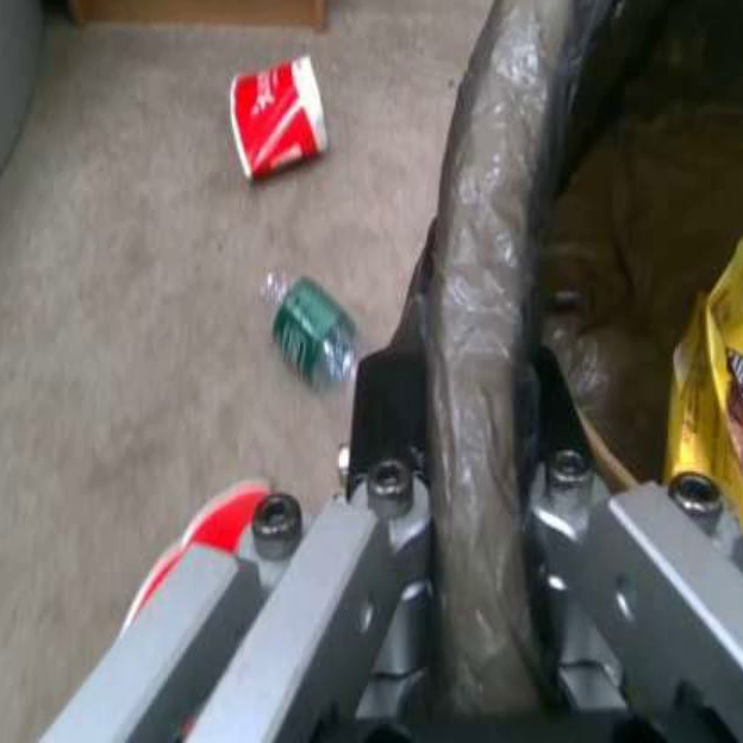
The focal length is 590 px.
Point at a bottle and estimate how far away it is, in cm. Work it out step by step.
Pixel: (312, 329)
Opposite edges: (276, 343), (344, 309)
Size in the image = sqrt((344 - 276)^2 + (343 - 309)^2) = 76 px
True size: about 6.9 cm
Depth = focal length * true size / size in the image = 590 * 6.9 / 76 = 53.6 cm
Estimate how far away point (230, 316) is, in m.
0.615
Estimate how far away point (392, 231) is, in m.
0.688
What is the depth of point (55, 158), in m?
0.710
